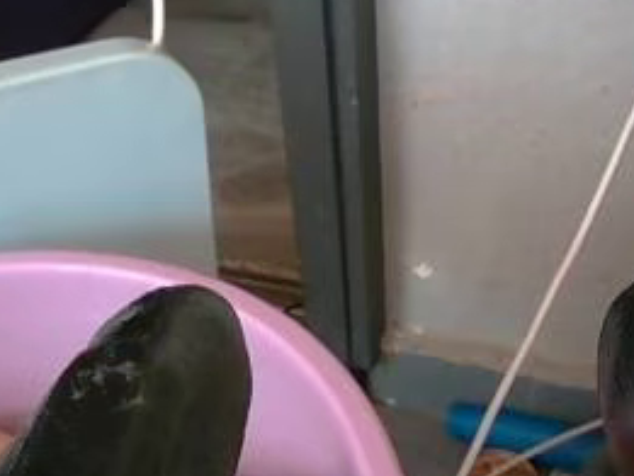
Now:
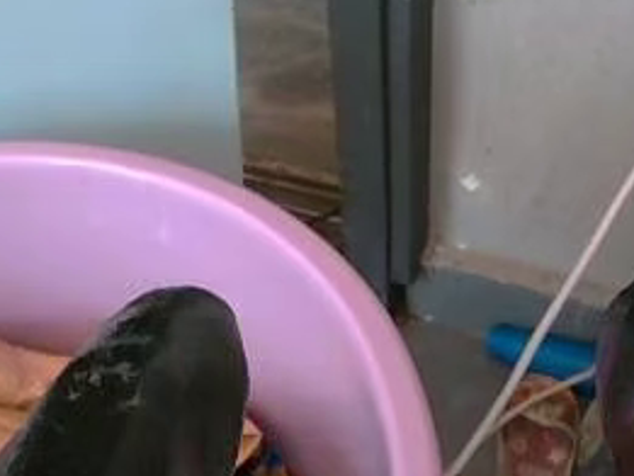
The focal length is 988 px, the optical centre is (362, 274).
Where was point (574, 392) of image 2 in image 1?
[533, 464]
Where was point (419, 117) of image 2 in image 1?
[371, 212]
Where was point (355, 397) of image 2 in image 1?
[332, 462]
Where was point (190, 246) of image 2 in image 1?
hidden
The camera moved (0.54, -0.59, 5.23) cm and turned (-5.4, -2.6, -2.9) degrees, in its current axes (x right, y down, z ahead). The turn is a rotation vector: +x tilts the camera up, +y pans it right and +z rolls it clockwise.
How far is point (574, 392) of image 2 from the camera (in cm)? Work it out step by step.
Same point in image 1: (533, 464)
Lens distortion: small
Corrected for the turn = (533, 464) rotated by (5.4, 2.6, 2.9) degrees = (569, 380)
Shift in y = 380 − 392 = -12 px
Pixels from centre = 380 − 274 = 106 px
Depth = (focal length × move down − pixels from centre × move ahead) / shift = (988 × (-0.59) − 106 × 5.23) / (-12) = (-582.92 − 554.38) / (-12) = -1137.3 / (-12) = 94.8 cm
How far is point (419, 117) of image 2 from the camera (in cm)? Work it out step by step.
Same point in image 1: (371, 212)
Lens distortion: small
Corrected for the turn = (371, 212) rotated by (5.4, 2.6, 2.9) degrees = (422, 119)
Shift in x = 422 − 419 = 3 px, too small to triangulate
Depth ≈ 89.2 cm
